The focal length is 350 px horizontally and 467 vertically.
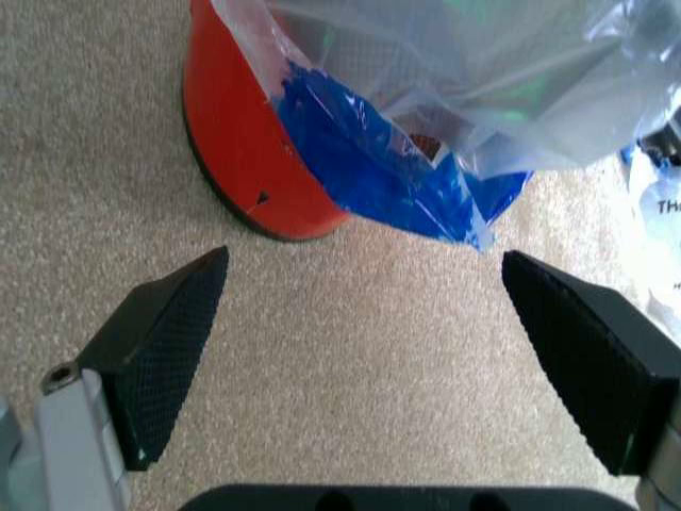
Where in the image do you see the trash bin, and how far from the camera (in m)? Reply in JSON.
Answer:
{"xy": [239, 149], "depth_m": 0.232}

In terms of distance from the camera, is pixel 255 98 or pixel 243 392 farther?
pixel 243 392

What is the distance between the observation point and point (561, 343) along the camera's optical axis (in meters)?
0.096

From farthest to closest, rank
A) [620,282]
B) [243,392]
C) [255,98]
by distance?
[620,282] > [243,392] > [255,98]

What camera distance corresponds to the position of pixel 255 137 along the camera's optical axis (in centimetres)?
21.9

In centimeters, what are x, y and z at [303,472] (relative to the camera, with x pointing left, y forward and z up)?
(2.7, 28.2, -12.9)

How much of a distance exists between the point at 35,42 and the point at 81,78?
30mm

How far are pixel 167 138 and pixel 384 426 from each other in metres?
0.271

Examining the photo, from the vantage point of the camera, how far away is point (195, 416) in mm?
250

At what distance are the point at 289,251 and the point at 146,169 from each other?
0.413ft

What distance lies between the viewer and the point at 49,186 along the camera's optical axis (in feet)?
0.754

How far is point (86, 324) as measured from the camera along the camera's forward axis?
0.742 ft

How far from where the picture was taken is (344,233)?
0.356 m

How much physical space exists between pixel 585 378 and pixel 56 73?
1.088 ft

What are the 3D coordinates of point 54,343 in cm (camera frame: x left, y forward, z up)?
(17.8, 21.5, -3.9)

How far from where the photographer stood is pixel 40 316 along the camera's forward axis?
0.704 feet

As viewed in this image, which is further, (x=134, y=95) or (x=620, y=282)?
(x=620, y=282)

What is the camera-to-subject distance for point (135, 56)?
27.8 centimetres
